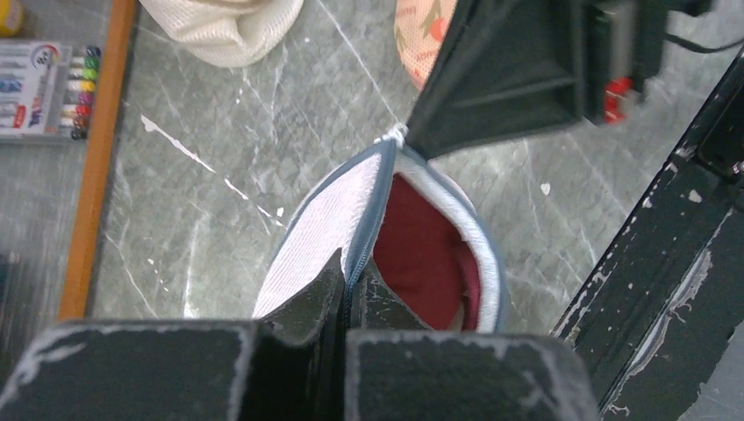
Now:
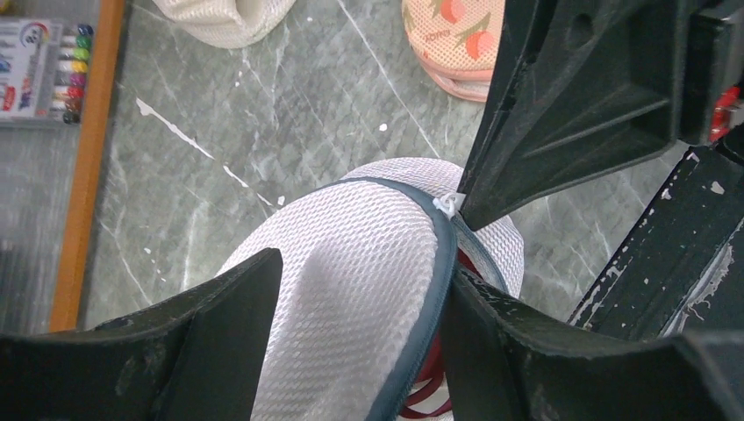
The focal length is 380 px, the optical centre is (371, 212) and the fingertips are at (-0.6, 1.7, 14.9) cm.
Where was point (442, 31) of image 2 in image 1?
[432, 50]
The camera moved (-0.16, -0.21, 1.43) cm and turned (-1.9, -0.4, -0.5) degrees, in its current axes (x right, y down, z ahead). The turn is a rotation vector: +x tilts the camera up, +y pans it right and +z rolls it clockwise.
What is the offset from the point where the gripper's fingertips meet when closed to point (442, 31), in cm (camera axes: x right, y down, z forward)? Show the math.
In image 1: (432, 50)
Lens distortion: small
Corrected for the turn = (432, 50) rotated by (1.9, 0.4, 0.5) degrees = (437, 35)
Disparity in x = 437 − 442 = -5 px, too small to triangulate
Estimated depth ≈ 31.7 cm
Right of the camera ≈ 6.0 cm
Down from the camera ≈ -15.3 cm
From the fingertips = (right, down, depth) − fingertips = (6.0, -15.3, 31.7) − (-0.6, 1.7, 14.9) = (6.6, -17.0, 16.8) cm
Is that point where the fingertips would close? no
